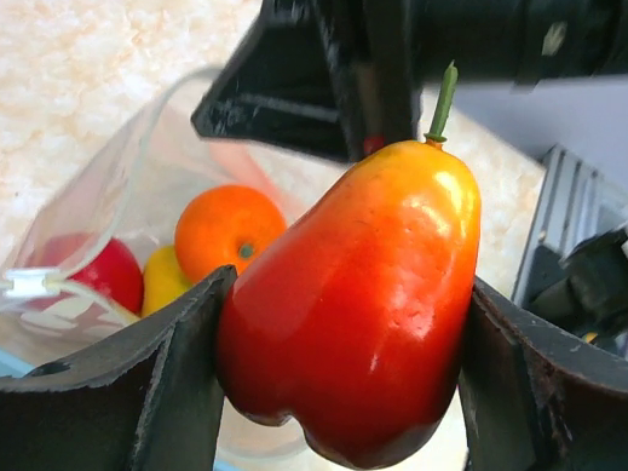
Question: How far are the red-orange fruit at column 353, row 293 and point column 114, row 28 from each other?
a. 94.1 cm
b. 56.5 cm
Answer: b

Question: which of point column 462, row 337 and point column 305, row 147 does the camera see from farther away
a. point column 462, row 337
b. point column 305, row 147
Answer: b

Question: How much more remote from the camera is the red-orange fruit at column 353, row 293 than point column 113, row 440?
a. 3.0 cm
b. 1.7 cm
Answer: a

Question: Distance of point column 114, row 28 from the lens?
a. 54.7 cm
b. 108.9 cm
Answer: a

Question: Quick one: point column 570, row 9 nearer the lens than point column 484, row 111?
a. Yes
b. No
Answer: a

